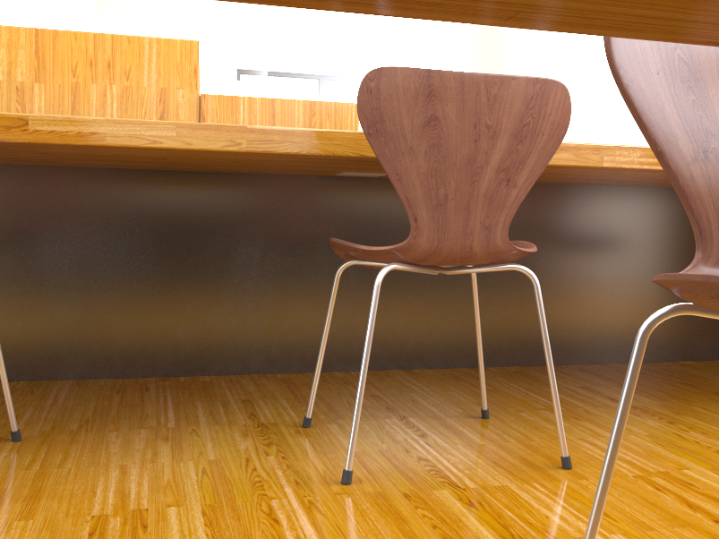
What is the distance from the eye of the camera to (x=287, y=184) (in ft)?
7.22

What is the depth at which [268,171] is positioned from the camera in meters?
2.07

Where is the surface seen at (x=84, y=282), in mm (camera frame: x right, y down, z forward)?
(-719, 34, 2084)

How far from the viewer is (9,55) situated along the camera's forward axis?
221 cm

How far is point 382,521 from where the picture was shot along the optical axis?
1166mm

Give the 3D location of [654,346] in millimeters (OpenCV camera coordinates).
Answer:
(946, 245, 2535)

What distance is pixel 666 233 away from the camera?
252cm

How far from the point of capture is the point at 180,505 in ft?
3.98

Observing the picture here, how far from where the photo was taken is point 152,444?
1528mm

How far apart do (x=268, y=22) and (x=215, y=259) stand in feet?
16.8

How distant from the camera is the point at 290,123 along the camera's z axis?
7.93ft

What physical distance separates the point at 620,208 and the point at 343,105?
36.3 inches

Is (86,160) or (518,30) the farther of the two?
(518,30)

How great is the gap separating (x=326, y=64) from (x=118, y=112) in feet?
16.0

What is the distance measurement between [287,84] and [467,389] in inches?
208

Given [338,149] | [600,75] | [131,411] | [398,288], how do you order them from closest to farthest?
[338,149] < [131,411] < [398,288] < [600,75]

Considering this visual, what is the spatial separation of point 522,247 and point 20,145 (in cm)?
94

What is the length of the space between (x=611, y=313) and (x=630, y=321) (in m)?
0.08

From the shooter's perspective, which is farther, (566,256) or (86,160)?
(566,256)

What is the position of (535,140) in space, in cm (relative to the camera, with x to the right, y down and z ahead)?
(31, -23, 138)

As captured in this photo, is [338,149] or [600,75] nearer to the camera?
[338,149]

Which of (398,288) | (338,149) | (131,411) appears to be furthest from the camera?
(398,288)

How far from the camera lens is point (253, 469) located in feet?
4.56
